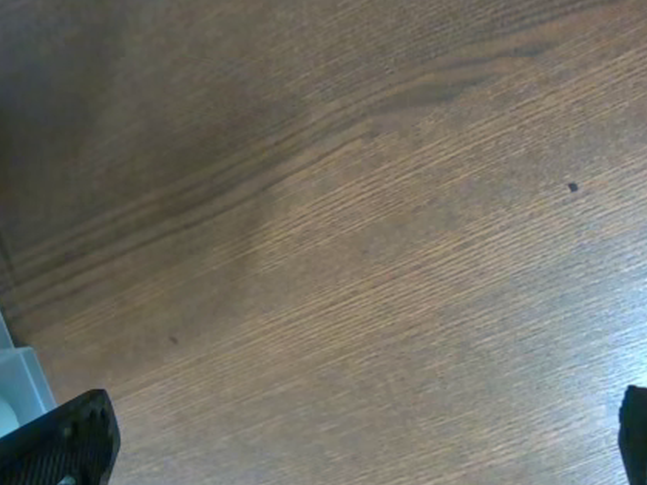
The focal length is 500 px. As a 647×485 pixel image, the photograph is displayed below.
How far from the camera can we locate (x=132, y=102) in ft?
0.976

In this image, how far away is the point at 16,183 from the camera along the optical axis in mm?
316

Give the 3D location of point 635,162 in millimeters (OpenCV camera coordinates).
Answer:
(155, -39, 237)

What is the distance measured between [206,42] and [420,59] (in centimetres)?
12.2

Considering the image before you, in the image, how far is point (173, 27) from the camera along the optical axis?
0.955ft

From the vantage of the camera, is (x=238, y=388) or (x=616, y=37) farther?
(x=238, y=388)

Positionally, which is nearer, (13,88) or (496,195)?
(496,195)

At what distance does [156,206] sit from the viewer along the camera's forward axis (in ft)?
0.968

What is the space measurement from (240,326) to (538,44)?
218mm

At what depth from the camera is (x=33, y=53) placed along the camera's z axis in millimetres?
312

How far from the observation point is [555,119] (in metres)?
0.245

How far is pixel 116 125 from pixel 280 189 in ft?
0.351

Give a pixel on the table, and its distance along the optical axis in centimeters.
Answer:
(454, 190), 25.7 centimeters

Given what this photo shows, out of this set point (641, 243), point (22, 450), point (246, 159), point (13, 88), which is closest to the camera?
point (22, 450)

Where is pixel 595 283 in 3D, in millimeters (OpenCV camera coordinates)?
(136, 21, 242)

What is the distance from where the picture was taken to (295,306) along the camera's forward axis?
27.8cm

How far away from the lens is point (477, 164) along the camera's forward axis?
0.254m

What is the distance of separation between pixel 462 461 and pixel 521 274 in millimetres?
103
